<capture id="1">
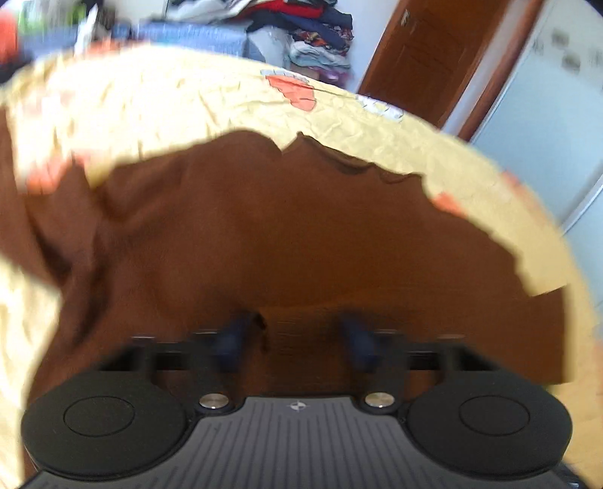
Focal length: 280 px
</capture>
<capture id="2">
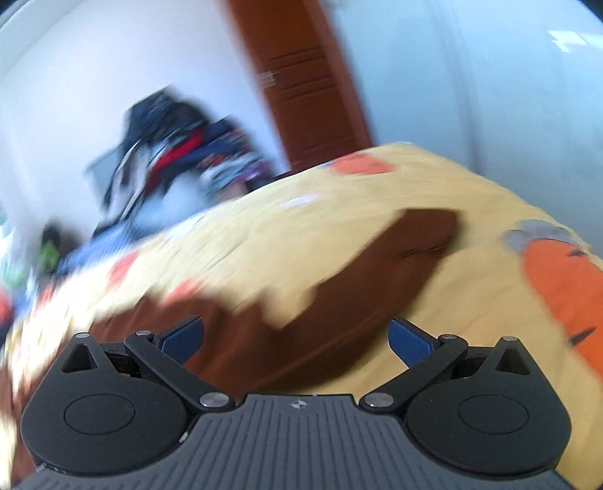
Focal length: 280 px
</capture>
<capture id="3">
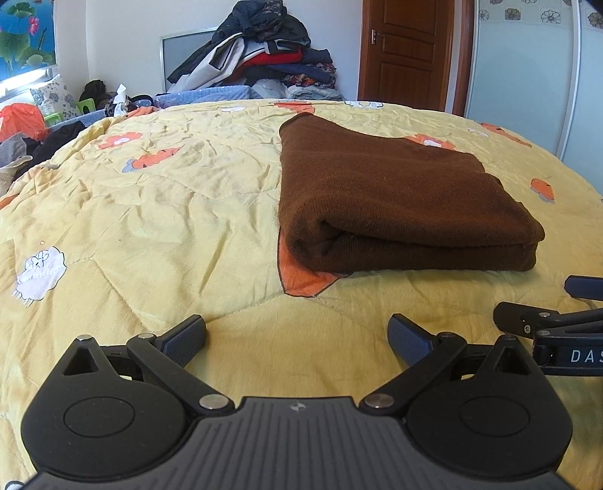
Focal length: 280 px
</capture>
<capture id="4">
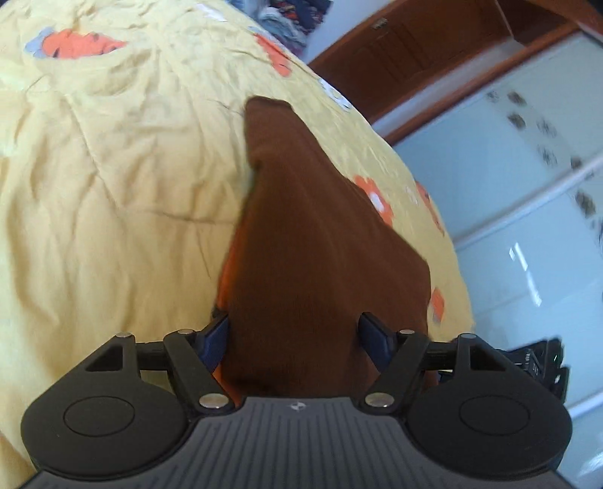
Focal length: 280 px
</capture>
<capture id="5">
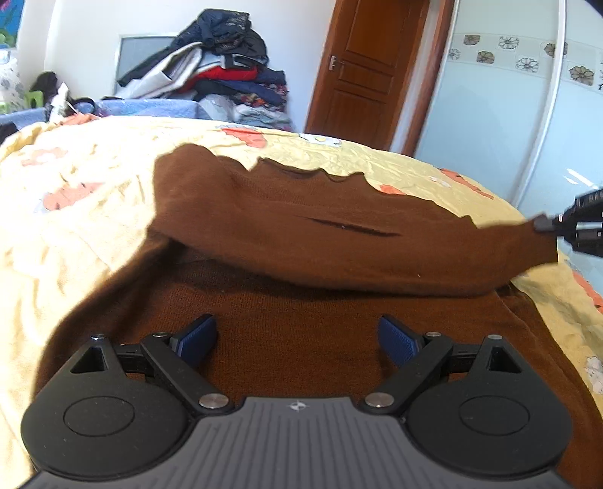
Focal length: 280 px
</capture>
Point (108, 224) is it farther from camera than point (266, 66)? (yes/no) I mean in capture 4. no
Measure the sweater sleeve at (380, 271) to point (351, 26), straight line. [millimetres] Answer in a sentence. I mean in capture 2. That's roughly 1196 mm.
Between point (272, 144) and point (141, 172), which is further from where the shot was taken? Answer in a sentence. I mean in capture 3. That would be point (272, 144).
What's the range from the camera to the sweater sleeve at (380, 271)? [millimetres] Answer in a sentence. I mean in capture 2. The depth is 266 mm.
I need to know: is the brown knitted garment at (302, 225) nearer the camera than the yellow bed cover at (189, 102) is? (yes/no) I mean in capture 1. yes
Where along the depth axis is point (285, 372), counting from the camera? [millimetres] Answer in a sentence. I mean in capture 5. The depth is 127 mm.
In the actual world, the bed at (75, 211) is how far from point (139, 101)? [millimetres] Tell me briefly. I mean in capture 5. ~783 mm
